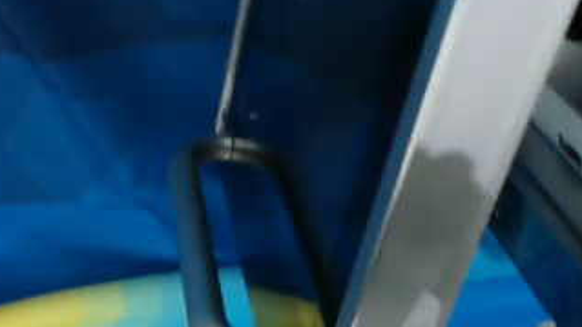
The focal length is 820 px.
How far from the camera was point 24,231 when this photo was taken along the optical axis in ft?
1.63

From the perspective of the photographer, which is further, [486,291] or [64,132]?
[486,291]

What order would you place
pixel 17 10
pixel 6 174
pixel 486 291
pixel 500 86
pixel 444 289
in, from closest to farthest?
pixel 500 86
pixel 444 289
pixel 17 10
pixel 6 174
pixel 486 291

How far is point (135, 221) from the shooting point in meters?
0.50

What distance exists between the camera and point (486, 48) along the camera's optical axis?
8.10 inches

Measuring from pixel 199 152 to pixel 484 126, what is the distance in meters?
0.22

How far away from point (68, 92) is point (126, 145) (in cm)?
4.2

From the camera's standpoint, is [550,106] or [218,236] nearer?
[550,106]

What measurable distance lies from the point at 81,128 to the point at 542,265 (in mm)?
265

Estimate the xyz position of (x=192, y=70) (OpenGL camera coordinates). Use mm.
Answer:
(-55, 52, -464)

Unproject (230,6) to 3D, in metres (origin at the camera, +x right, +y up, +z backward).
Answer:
(-0.032, 0.085, -0.450)

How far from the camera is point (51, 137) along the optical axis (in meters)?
0.47

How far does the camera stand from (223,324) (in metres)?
0.33

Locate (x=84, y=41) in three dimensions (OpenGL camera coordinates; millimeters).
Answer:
(-107, 64, -442)

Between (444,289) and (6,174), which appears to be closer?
(444,289)

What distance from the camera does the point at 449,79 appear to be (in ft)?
0.69

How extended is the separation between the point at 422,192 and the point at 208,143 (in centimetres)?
21.0

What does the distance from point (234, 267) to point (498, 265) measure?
172 millimetres

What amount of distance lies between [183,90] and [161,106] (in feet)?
0.05

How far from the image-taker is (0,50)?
0.44 meters

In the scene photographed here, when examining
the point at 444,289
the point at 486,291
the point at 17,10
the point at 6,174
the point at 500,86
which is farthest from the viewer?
the point at 486,291

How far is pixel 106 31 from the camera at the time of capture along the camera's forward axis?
0.44 metres

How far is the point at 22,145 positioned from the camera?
18.45 inches
